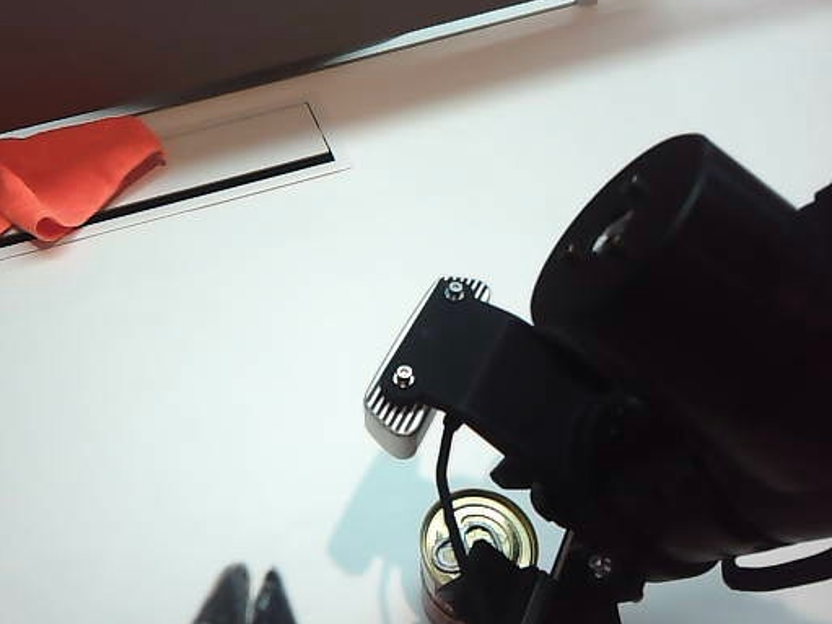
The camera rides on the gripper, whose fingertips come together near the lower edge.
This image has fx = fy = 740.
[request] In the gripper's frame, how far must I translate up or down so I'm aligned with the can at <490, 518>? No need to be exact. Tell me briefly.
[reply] Move the gripper 18 cm down.
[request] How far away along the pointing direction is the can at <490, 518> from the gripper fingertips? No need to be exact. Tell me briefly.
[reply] 20 cm or so.
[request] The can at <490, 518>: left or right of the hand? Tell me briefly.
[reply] Easy: right.
